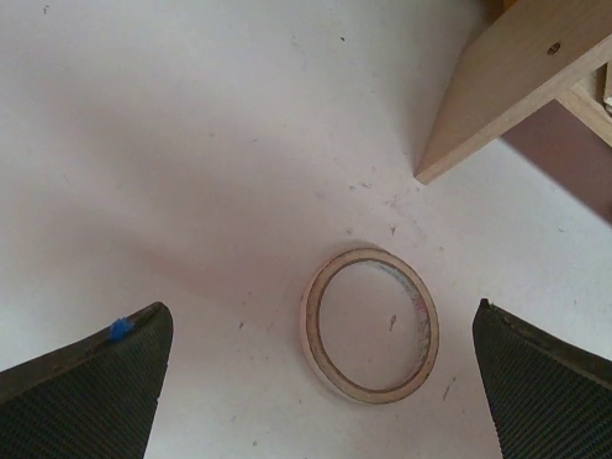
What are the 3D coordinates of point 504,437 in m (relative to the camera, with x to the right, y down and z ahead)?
(0.051, 0.053, 0.119)

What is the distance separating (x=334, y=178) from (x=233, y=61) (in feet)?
0.324

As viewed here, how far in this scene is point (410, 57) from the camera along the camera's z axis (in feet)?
1.286

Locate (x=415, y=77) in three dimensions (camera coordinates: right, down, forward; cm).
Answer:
(8.7, -12.0, 38.6)

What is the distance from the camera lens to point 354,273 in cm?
29.8

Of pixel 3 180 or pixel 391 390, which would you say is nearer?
pixel 3 180

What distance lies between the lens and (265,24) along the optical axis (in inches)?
13.35

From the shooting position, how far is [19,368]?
0.311ft

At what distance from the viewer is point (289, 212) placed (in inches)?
11.60

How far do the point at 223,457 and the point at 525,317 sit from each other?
0.236 m

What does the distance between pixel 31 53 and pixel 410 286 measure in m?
0.251

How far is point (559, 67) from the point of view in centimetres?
24.7

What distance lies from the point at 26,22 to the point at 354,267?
0.226 meters

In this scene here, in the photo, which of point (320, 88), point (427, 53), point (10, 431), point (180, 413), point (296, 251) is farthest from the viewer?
point (427, 53)

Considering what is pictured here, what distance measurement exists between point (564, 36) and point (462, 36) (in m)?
0.181

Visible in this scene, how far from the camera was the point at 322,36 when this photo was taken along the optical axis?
35.8cm

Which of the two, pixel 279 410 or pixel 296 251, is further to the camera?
pixel 296 251

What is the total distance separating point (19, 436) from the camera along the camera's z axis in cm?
7.7

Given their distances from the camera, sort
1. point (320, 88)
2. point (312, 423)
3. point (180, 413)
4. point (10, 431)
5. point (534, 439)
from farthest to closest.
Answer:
point (320, 88) → point (312, 423) → point (180, 413) → point (534, 439) → point (10, 431)

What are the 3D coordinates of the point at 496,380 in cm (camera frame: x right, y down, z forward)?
(5.1, 4.0, 12.4)

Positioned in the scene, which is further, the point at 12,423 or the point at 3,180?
the point at 3,180

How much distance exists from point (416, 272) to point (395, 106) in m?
0.128

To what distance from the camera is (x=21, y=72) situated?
258 mm
